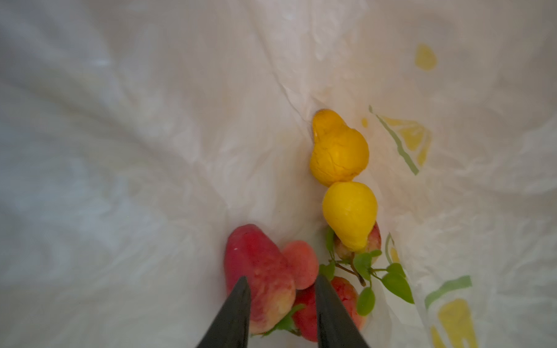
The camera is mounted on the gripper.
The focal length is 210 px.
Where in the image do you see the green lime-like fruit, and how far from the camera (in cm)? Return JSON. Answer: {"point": null, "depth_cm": null}
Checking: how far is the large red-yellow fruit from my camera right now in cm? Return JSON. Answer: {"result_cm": 14.4}
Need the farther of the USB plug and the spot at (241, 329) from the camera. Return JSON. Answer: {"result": null}
